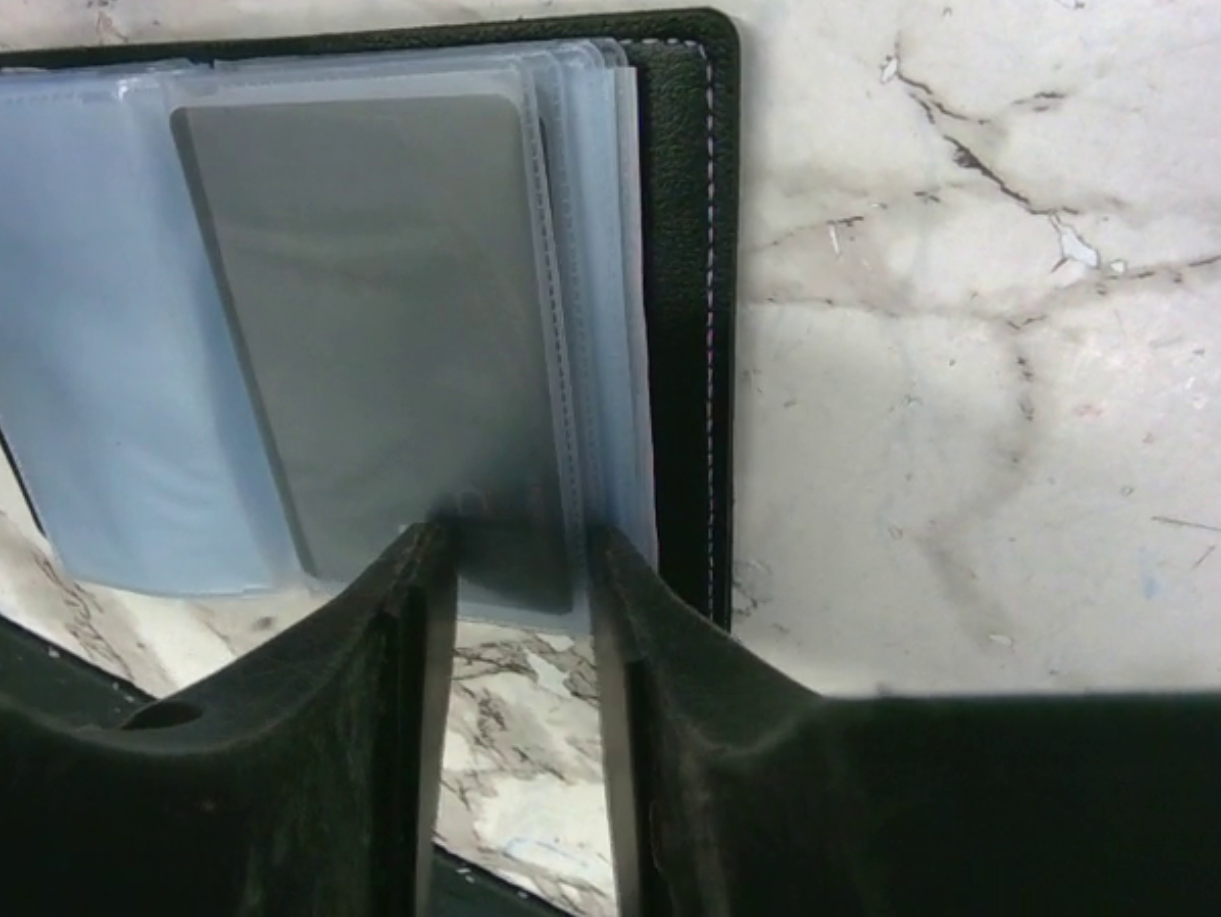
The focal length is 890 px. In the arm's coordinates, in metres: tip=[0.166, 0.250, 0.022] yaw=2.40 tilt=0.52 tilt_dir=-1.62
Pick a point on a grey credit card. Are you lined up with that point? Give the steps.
Grey credit card: at (362, 197)
Where the gripper would land: (519, 544)
Gap right in the picture ≈ -0.022 m
Gap up in the picture ≈ 0.058 m
Picture right, in the arm's axes = (cos(yaw), sin(yaw)) = (cos(2.40), sin(2.40)) = (-0.737, 0.675)
Picture up, in the arm's axes = (-sin(yaw), cos(yaw)) = (-0.675, -0.737)
Move = gap right * picture right + gap up * picture up = -0.022 * (-0.737, 0.675) + 0.058 * (-0.675, -0.737) = (-0.023, -0.058) m
New position = tip + move = (0.166, 0.250) + (-0.023, -0.058) = (0.143, 0.192) m
Length of the move = sqrt((-0.023)^2 + (-0.058)^2) = 0.062 m
Lined up (within 0.02 m)? 0.062 >= 0.02, so no
